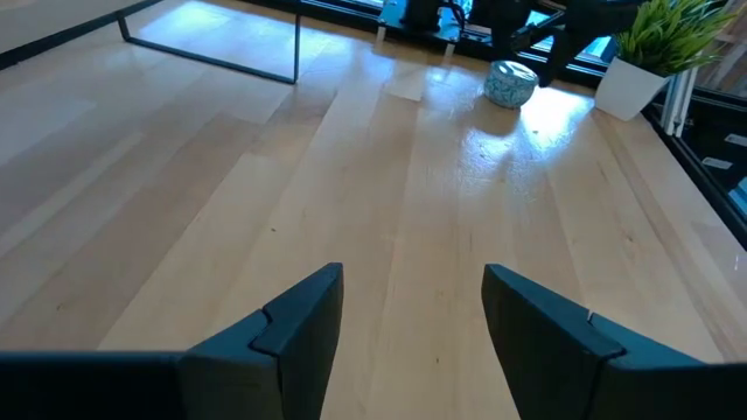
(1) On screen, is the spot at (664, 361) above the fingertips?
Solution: no
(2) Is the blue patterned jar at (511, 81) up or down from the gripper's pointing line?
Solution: up
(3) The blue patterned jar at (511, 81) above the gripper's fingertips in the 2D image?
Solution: yes
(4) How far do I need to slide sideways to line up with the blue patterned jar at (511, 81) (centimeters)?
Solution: 15.4 to the right
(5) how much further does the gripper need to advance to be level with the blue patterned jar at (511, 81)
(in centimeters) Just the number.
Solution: 39.6
